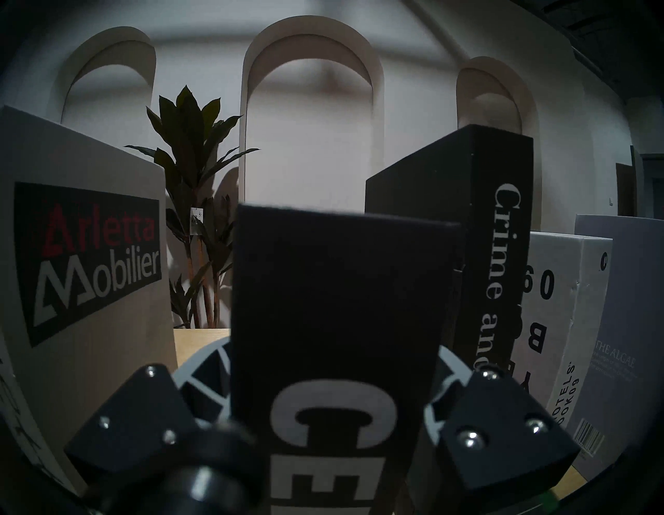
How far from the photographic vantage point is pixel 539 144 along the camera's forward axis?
5.245 ft

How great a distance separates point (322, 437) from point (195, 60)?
5.614 feet

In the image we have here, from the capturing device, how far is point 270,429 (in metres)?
0.063

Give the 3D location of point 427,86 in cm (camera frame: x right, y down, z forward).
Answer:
(62.0, -102.8, 140.0)

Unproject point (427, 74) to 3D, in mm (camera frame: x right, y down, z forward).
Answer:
(624, -1111, 1391)

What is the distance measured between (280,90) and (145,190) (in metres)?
1.594

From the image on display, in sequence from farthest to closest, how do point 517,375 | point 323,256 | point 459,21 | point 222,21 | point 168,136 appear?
point 459,21, point 222,21, point 168,136, point 517,375, point 323,256

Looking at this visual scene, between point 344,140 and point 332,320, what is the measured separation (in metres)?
1.666

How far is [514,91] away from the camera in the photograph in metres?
1.644

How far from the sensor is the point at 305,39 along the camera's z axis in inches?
56.29

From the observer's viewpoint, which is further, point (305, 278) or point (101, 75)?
point (101, 75)

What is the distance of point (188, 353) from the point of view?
0.400m

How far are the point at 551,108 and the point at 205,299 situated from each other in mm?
2788

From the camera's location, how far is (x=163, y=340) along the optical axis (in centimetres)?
21.1

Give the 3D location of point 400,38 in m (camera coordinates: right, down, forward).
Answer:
(0.460, -1.323, 1.338)

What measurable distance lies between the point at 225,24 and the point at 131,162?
164.6 cm

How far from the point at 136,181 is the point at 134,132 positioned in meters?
1.674

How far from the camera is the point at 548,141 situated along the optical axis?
1.592m

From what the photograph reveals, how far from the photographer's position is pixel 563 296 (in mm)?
142

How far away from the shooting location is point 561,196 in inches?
65.34

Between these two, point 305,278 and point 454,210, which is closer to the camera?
point 305,278

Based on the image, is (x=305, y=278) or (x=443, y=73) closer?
(x=305, y=278)

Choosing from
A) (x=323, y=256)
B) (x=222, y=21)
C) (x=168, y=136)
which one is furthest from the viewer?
(x=222, y=21)
